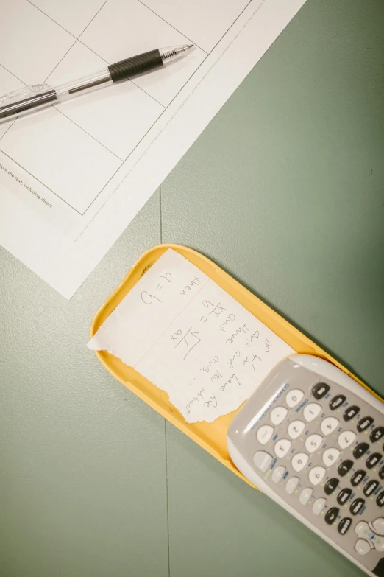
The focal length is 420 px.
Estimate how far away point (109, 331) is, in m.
0.240
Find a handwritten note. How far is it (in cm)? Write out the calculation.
Pixel: (191, 340)
Opposite edges: (123, 298), (259, 382)
Size in the image = √((259 − 123)² + (382 − 298)²) = 160 px
Physical size ≈ 9.0 cm
Distance = focal length × physical size / size in the image = 420 × 9.0 / 160 = 23.6 cm
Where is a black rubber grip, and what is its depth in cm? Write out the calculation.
Pixel: (135, 65)
Opposite edges: (109, 74), (160, 57)
Size in the image = √((160 − 109)² + (74 − 57)²) = 54 px
Physical size ≈ 3.0 cm
Distance = focal length × physical size / size in the image = 420 × 3.0 / 54 = 23.3 cm
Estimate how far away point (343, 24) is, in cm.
24.1
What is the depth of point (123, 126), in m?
0.247
